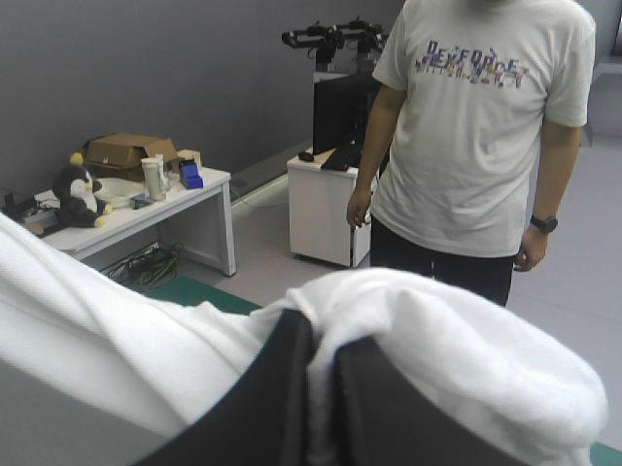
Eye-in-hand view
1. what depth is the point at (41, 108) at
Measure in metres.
2.166 m
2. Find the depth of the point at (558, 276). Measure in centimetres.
263.7 cm
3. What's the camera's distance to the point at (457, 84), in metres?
1.037 m
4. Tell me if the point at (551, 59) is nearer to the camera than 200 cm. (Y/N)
Y
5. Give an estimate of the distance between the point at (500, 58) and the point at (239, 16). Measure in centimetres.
246.4 cm
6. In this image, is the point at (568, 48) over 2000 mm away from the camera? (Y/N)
N
